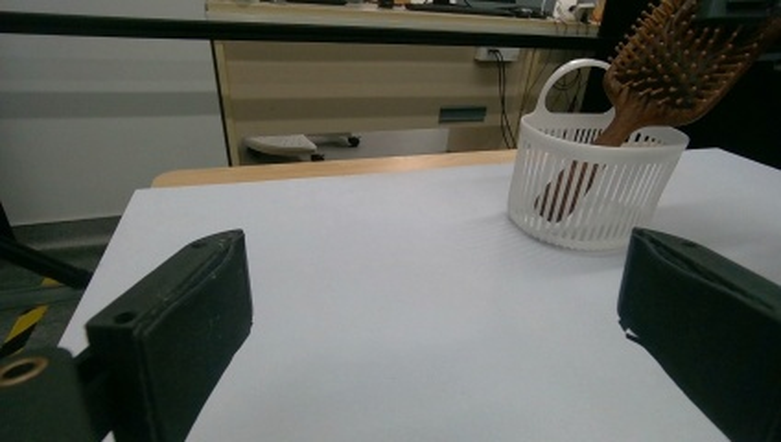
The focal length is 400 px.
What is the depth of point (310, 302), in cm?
26.4
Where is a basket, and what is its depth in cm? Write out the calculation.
Position in the image: (614, 205)
Edge pixels: (522, 126), (659, 194)
Size in the image = √((659 − 522)² + (194 − 126)²) = 153 px
True size ≈ 12.3 cm
Depth = focal length × true size / size in the image = 400 × 12.3 / 153 = 32.2 cm
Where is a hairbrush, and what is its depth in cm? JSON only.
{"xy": [682, 59], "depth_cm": 29.3}
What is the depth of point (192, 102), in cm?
124.3
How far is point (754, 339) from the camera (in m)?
0.063
